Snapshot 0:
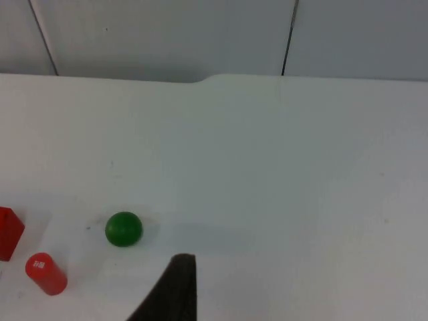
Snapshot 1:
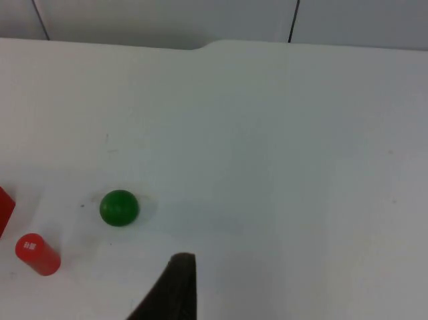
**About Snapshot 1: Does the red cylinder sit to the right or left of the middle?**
Left

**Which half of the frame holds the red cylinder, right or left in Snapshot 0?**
Left

